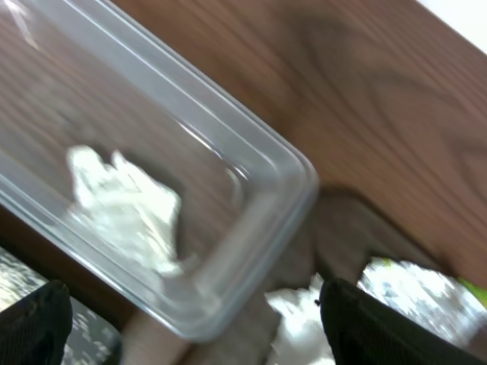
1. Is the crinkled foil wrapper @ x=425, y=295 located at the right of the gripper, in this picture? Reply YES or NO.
YES
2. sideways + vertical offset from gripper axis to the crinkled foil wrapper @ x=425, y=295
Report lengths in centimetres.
right: 20.3 centimetres / down: 14.8 centimetres
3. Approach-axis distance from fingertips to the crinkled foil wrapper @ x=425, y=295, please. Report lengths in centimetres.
~14.7 centimetres
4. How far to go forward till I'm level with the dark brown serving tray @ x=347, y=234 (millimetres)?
~186 millimetres
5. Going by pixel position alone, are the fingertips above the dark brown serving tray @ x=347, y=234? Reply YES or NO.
NO
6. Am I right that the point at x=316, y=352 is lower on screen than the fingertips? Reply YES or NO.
YES
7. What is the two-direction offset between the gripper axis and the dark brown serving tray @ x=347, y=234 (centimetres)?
right: 14.3 centimetres / down: 11.1 centimetres
